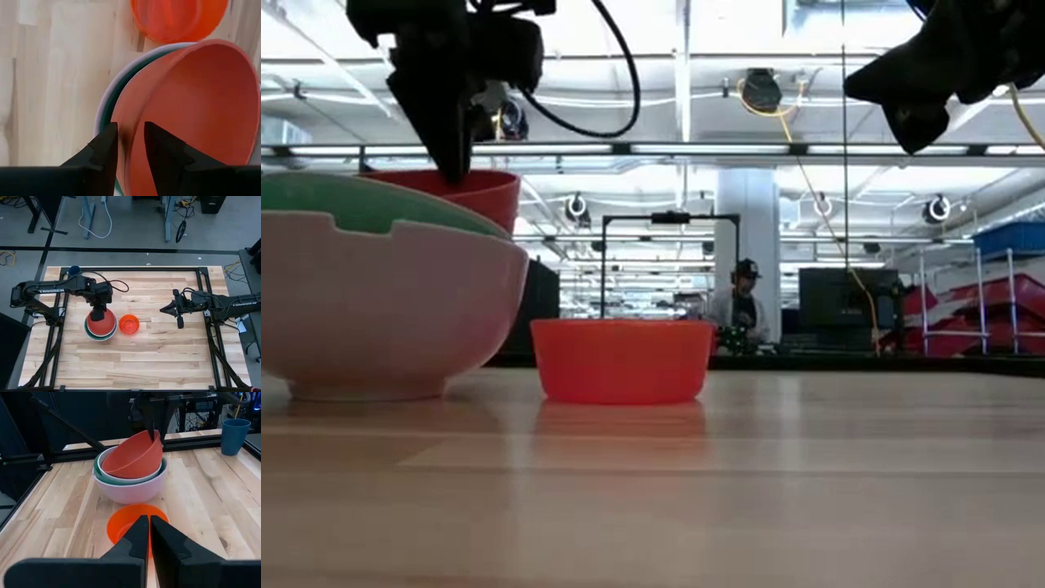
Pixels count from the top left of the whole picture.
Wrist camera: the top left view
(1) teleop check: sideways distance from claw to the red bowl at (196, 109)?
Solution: right 6.5 cm
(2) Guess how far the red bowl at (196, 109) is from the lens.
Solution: about 16.5 cm
